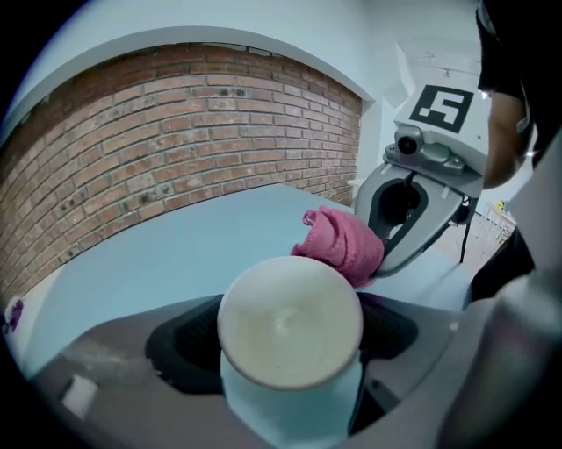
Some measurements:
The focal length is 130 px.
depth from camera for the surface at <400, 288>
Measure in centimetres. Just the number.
15.2
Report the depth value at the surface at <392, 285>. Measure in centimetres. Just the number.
15.8
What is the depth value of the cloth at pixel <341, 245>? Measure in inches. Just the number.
3.1
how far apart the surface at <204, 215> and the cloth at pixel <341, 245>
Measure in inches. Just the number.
16.9
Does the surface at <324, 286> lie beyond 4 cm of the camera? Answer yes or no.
yes
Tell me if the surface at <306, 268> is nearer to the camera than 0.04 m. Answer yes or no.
no
